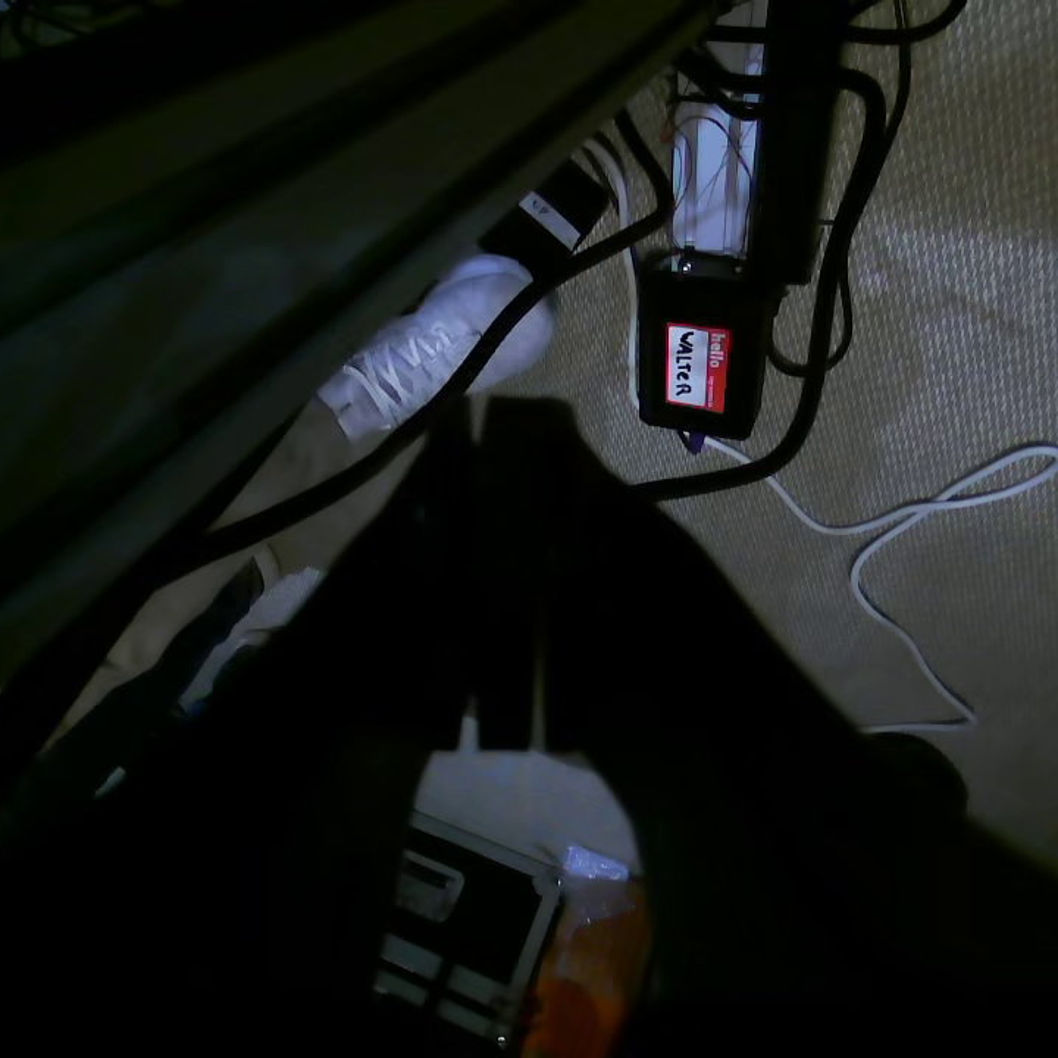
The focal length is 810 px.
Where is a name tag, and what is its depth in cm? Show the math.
Position in the image: (697, 366)
Edges: (690, 407), (700, 327)
Apparent span = √((700 - 690)² + (407 - 327)²) = 81 px
Physical span ≈ 6.5 cm
Depth = focal length · physical span / apparent span = 810 · 6.5 / 81 = 65.0 cm
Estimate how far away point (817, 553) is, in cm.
84.4
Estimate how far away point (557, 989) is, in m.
1.434
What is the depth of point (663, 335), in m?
0.657
